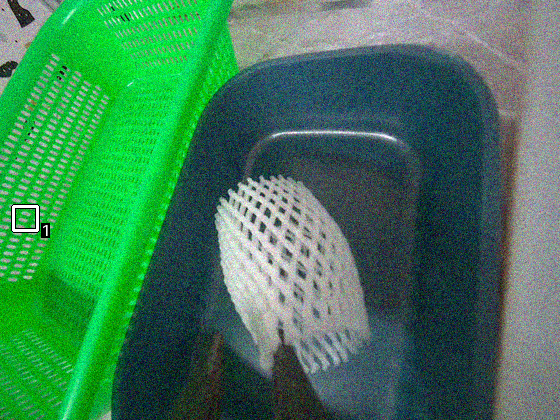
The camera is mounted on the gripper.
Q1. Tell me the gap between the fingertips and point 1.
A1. 12.2 in

